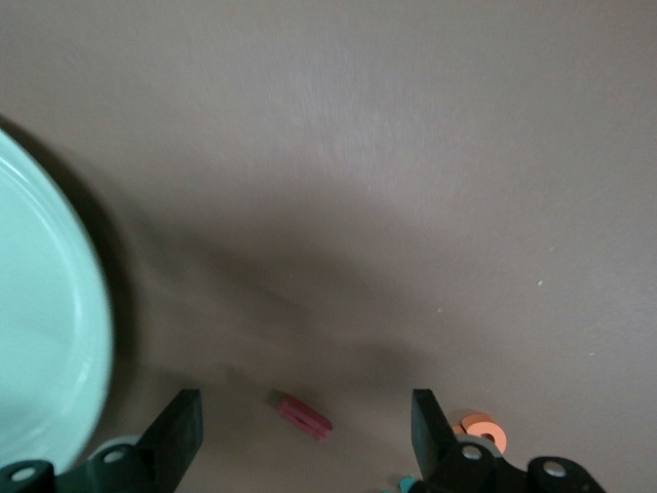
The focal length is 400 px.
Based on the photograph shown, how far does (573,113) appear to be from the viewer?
17.7cm

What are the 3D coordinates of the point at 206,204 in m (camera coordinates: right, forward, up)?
(-0.055, 0.175, 0.020)

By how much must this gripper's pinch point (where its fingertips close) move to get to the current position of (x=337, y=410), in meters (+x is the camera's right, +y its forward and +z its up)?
(0.013, 0.033, -0.017)

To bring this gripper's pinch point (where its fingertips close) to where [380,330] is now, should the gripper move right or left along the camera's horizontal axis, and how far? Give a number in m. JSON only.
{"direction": "right", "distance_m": 0.034}

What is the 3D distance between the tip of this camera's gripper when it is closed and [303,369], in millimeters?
29

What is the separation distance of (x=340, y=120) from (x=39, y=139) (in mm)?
127

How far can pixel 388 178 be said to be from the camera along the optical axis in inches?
7.00

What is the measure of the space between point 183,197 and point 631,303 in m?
0.22

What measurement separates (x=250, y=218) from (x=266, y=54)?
69mm

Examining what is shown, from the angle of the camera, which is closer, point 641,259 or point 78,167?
point 78,167

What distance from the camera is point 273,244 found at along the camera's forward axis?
0.18 metres

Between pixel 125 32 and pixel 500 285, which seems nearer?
pixel 125 32

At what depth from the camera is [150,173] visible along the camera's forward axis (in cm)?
17.1

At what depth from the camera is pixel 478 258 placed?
0.19 meters

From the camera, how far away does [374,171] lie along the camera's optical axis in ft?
0.58

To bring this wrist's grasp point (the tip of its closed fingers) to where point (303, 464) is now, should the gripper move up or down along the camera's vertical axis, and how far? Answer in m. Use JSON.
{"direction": "down", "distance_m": 0.047}

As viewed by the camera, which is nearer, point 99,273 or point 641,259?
point 99,273

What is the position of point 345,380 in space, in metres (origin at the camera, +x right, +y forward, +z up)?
(0.007, 0.195, -0.063)

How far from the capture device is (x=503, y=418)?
204mm

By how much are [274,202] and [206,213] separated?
0.03m

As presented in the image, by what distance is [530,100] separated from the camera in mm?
175

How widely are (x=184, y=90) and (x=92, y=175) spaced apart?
2.10 inches

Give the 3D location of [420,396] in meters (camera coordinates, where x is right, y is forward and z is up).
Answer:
(0.032, 0.142, -0.052)

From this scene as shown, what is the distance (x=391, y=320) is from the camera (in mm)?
190

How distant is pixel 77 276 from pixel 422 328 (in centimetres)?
15.6
